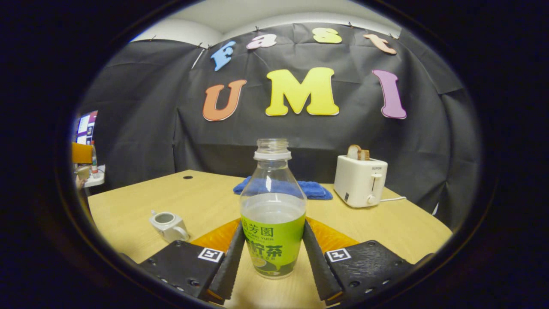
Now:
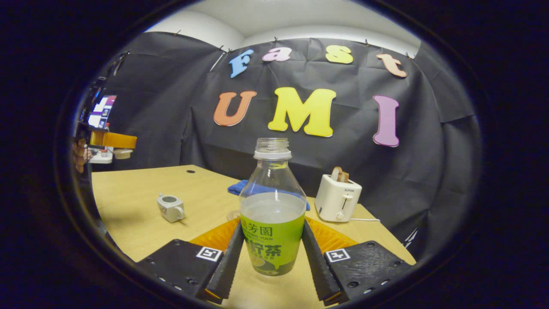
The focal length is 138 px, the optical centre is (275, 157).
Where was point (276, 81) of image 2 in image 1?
[266, 66]
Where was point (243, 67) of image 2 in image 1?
[227, 58]
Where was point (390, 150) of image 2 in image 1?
[399, 123]
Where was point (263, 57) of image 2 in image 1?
[247, 46]
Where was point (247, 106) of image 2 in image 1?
[238, 95]
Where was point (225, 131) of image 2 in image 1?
[218, 126]
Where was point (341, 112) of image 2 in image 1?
[343, 89]
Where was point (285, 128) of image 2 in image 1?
[286, 112]
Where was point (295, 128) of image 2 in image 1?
[297, 110]
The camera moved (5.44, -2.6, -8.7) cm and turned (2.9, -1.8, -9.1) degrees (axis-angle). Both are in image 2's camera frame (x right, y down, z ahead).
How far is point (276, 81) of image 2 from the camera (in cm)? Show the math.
Same point in image 1: (266, 66)
Lens distortion: too large to triangulate
Estimated depth ≈ 78.3 cm
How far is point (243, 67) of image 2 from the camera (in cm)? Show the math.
Same point in image 1: (227, 58)
Lens distortion: too large to triangulate
Estimated depth ≈ 90.6 cm
